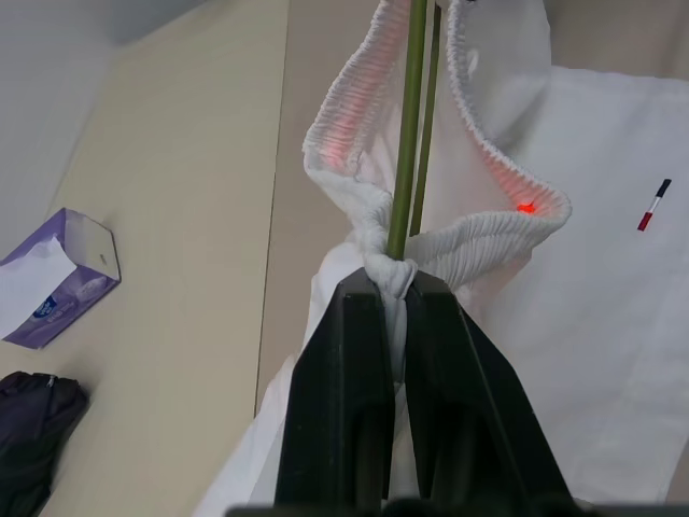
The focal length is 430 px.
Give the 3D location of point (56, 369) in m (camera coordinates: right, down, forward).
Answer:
(-0.294, 0.113, 0.429)

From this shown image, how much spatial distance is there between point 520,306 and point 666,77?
7.31 inches

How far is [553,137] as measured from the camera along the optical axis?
280 mm

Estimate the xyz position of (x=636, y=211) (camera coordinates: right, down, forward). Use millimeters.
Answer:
(166, -27, 239)

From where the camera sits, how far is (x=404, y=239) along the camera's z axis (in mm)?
89

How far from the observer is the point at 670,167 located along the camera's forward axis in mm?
242

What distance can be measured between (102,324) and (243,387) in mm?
212

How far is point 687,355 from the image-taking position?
203 mm

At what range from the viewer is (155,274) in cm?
42.9

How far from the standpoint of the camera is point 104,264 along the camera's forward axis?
448 millimetres

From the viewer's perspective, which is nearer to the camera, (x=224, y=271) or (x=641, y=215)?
(x=641, y=215)

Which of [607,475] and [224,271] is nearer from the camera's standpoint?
[607,475]

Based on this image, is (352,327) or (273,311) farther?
(273,311)

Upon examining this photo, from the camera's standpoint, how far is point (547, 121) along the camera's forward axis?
28.7cm

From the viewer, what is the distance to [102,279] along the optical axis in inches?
17.27

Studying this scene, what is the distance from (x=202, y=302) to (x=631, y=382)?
31.6cm

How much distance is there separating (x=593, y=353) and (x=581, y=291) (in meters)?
0.035

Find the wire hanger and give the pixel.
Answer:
(409,120)
